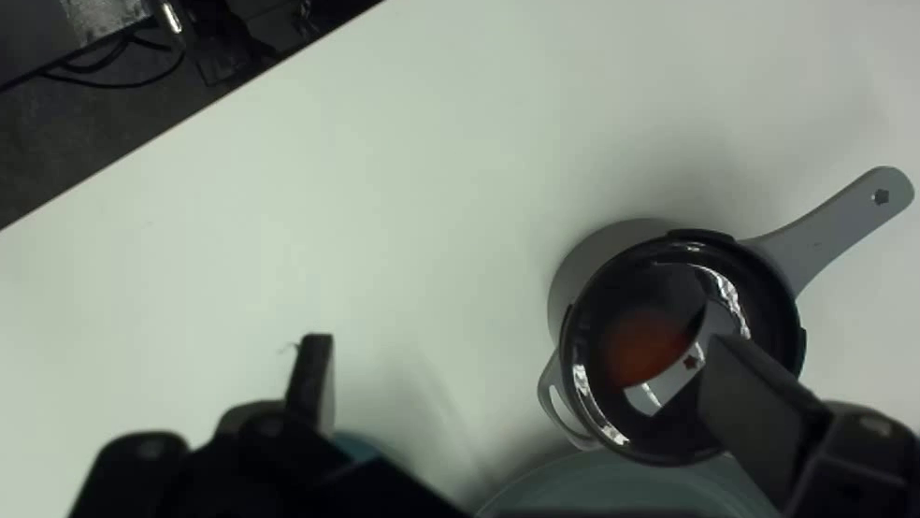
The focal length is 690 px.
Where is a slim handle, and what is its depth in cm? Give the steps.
Position in the image: (802, 246)
Opposite edges: (772, 265), (894, 168)
Apparent span = sqrt((894 - 772)**2 + (265 - 168)**2) = 156 px
Physical span ~ 7.6 cm
Depth = focal length * physical span / apparent span = 690 * 7.6 / 156 = 33.6 cm
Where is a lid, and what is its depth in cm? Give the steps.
Position in the image: (685, 288)
Opposite edges: (591, 429), (760, 260)
Apparent span = sqrt((760 - 591)**2 + (429 - 260)**2) = 239 px
Physical span ~ 11.6 cm
Depth = focal length * physical span / apparent span = 690 * 11.6 / 239 = 33.5 cm
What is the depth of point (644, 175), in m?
0.406
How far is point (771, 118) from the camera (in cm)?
39.4
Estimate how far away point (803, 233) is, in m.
0.344
